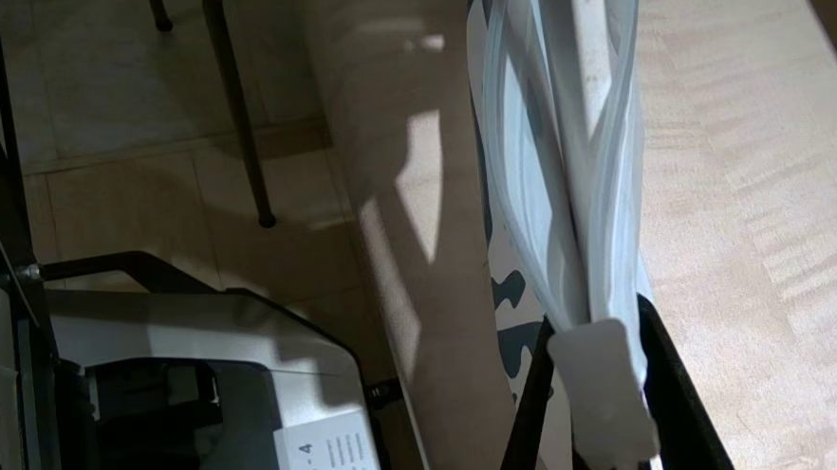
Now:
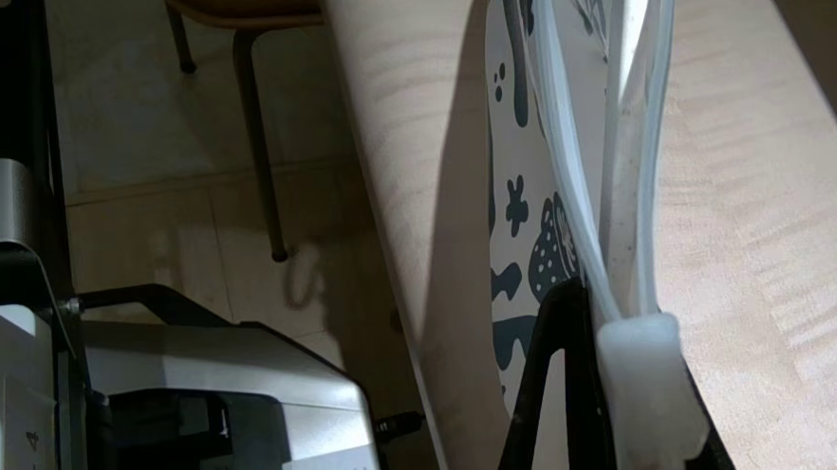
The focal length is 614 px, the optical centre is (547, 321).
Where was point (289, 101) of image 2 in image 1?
[271, 60]
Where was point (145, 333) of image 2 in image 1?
[128, 301]
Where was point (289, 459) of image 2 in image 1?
[280, 426]
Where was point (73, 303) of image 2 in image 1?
[33, 269]
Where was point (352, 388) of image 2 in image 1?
[342, 355]
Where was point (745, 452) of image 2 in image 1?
[734, 412]
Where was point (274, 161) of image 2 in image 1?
[258, 123]
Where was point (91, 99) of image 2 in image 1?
[64, 60]
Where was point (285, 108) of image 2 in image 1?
[267, 67]
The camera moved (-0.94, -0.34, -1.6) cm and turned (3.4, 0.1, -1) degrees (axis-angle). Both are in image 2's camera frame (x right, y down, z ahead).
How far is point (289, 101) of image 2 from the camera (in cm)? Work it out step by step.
Match in image 1: (271, 60)
Lens distortion: small
Corrected for the turn = (271, 60) rotated by (-3.4, -0.1, 1) degrees = (280, 97)
Parallax in x = 280 - 289 = -9 px, too small to triangulate
Depth by eye ≈ 110.7 cm
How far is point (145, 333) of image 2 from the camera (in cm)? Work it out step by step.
Match in image 1: (128, 301)
Lens distortion: small
Corrected for the turn = (128, 301) rotated by (-3.4, -0.1, 1) degrees = (127, 330)
Parallax in x = 127 - 145 = -18 px
Pixels from centre = 127 - 547 = -420 px
Depth = (focal length × move right - pixels from centre × move ahead) / parallax = (614 × (-0.94) - (-420) × (-1.6)) / (-18) = (-577.16 - 672) / (-18) = -1249.16 / (-18) = 69.4 cm
